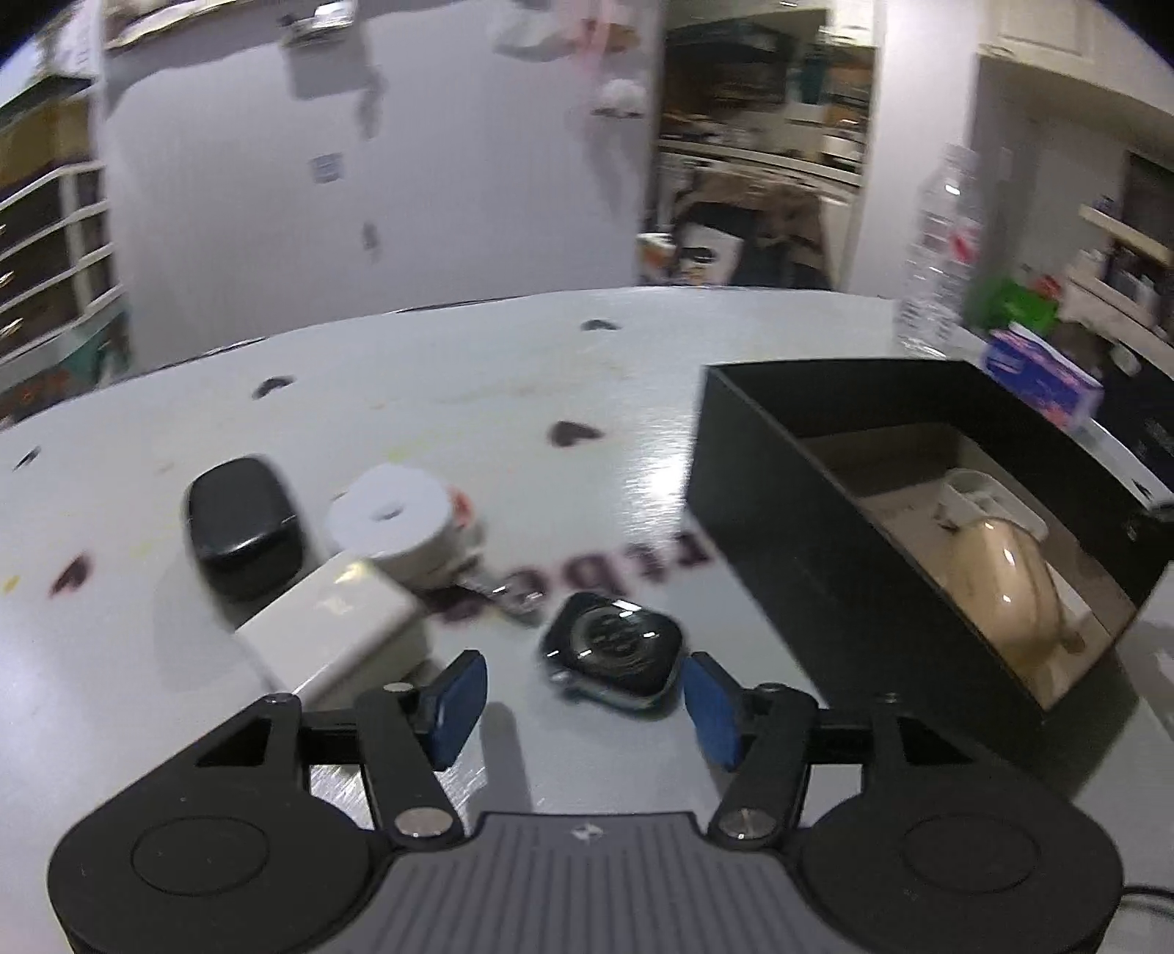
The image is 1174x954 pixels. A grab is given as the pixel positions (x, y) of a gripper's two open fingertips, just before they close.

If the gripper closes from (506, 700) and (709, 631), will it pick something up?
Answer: Yes

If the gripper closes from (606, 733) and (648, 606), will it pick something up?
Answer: Yes

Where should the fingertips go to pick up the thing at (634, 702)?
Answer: [[568, 725], [649, 605]]

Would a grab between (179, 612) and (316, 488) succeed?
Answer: Yes

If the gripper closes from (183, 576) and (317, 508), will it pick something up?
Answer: Yes

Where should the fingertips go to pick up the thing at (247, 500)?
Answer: [[182, 579], [321, 511]]

